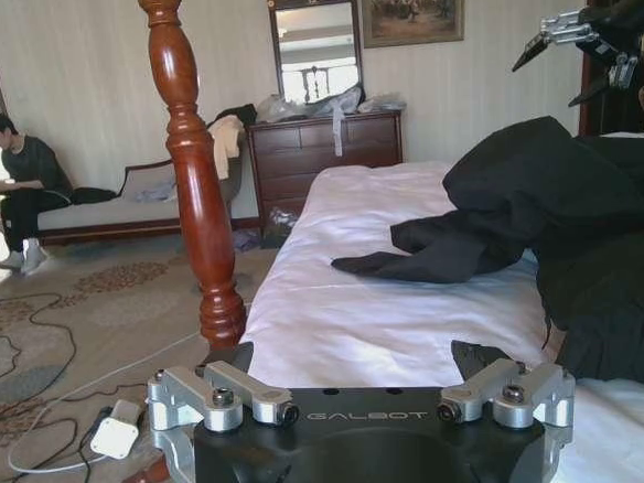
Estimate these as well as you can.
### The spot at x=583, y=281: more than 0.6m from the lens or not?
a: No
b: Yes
a

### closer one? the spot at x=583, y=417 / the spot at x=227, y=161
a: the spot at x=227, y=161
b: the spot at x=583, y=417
b

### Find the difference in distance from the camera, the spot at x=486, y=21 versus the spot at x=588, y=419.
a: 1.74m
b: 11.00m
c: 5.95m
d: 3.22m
d

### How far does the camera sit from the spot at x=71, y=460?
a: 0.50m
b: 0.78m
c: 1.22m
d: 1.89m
c

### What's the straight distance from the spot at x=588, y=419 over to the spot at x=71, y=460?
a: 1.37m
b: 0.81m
a

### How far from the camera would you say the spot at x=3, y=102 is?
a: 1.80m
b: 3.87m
b

